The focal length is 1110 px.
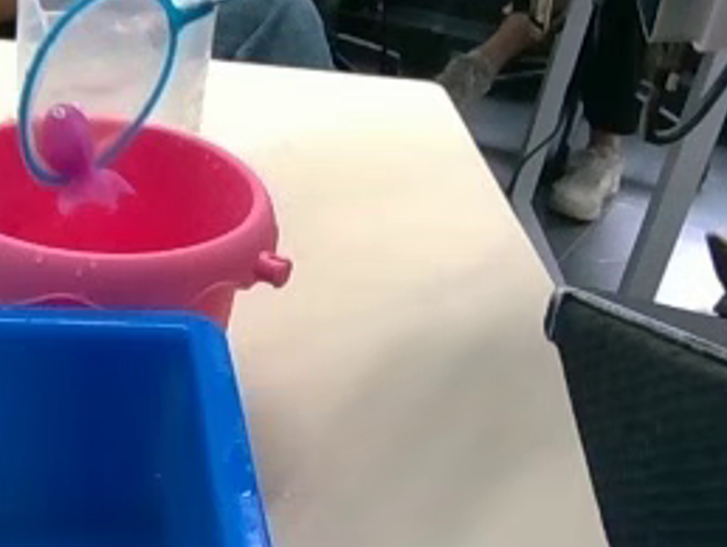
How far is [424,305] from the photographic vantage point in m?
0.49

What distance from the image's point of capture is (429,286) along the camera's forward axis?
510 millimetres

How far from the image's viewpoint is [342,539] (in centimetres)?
35.8

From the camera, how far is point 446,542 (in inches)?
14.50

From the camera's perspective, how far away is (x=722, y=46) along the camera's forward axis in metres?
0.33

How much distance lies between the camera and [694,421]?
84mm

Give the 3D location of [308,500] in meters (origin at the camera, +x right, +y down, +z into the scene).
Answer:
(-0.019, 0.074, 0.369)

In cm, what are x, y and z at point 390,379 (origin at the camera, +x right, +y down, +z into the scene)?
(0.8, 4.1, 44.1)

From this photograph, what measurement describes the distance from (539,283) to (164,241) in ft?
0.68

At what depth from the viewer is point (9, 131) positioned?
0.37 metres

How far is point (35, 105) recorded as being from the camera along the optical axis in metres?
0.43

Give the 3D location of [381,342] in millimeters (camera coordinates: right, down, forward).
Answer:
(5, 28, 462)

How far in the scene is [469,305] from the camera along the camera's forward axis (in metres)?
0.50
